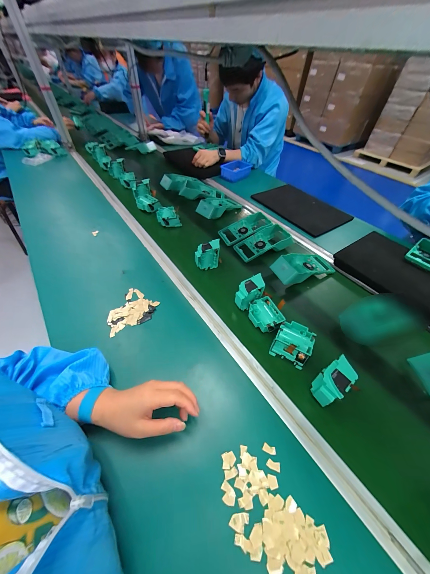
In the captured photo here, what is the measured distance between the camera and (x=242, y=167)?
1.07 metres

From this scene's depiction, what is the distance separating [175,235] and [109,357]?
18.59 inches

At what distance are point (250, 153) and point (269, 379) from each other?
112.9 centimetres

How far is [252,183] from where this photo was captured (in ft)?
3.89

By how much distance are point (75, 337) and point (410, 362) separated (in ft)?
2.53

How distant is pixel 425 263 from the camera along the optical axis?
0.61m

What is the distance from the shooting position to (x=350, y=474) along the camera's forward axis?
32.8 centimetres

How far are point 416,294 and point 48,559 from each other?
79.7 cm

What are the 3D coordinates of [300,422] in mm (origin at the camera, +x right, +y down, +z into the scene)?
(150, 238, 370)

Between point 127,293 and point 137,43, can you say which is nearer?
point 137,43

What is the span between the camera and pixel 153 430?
0.30m

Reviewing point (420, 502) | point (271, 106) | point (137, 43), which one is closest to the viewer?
point (420, 502)

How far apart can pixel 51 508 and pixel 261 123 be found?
148.9 cm

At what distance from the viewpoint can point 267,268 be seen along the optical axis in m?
0.64

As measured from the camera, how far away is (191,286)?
0.57 m

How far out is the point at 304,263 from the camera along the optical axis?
24.67 inches

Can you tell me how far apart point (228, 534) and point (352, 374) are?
0.30 metres

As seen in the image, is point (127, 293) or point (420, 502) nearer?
point (420, 502)

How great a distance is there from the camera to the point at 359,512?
30.0cm

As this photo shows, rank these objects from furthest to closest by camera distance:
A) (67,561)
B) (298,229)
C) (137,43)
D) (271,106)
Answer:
(271,106) > (298,229) > (137,43) > (67,561)

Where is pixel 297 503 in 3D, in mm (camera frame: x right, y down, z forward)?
(120, 314, 305)

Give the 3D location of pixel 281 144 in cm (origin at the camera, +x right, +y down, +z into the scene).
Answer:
(39.8, -86.0, 126.7)

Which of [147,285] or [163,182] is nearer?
[147,285]
